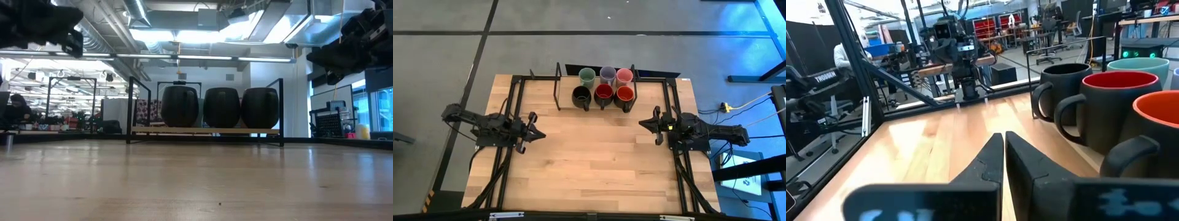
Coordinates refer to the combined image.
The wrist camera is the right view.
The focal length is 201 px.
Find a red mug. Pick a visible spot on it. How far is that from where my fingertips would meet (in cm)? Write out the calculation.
Where the fingertips would meet: at (1002, 145), depth ≈ 10.9 cm
Red mug: at (1114, 107), depth ≈ 26.9 cm
Ahead = object depth - fingertip depth = 26.9 - 10.9 = 16.0 cm
Right of the fingertips ≈ 16.8 cm
Down from the fingertips ≈ -2.4 cm
Straight-line distance = √(ahead² + right² + down²) = √(16.0² + 16.8² + (-2.4)²) = 23.3 cm
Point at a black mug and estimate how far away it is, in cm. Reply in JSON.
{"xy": [1065, 92], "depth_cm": 36.4}
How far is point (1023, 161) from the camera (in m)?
0.07
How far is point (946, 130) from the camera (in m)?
0.58
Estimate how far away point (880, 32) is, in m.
3.70
